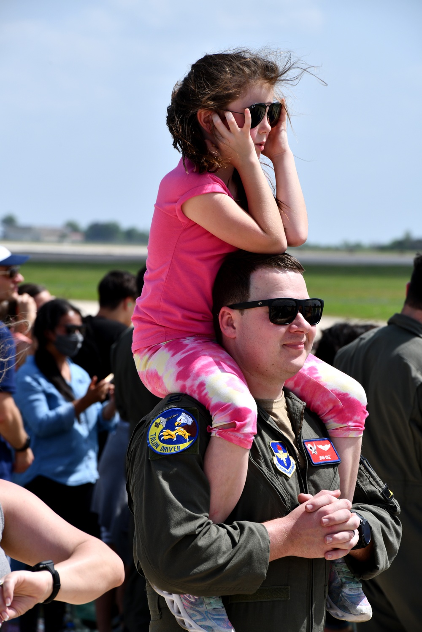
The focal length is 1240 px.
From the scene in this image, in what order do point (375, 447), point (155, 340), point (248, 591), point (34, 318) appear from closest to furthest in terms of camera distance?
point (248, 591), point (155, 340), point (375, 447), point (34, 318)

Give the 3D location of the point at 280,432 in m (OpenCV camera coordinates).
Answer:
(0.24, 0.40, 4.24)

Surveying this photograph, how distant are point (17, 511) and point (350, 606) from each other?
4.13ft

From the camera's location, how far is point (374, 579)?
773 cm

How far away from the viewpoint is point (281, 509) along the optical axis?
13.2 ft

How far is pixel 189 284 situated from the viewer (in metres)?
4.32

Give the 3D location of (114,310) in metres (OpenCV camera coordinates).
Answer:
(-1.00, -0.05, 12.88)

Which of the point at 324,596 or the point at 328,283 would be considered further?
the point at 328,283

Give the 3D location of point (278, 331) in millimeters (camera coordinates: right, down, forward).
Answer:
(223, 51, 4109)

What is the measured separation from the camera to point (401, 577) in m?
7.37

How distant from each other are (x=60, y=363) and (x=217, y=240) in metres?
6.73

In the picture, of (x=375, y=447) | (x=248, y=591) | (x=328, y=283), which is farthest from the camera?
(x=328, y=283)

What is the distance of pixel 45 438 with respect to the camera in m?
10.3

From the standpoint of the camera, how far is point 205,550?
139 inches

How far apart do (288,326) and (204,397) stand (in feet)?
1.47

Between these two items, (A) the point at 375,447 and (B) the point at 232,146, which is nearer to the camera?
(B) the point at 232,146

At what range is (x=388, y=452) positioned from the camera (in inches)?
299

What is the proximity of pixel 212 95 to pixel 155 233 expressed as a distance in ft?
1.80

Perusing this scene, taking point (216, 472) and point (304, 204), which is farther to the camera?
point (304, 204)

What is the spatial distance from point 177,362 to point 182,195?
23.0 inches

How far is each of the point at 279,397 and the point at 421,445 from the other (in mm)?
3132

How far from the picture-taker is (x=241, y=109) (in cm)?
432

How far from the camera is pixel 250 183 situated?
4.20 metres
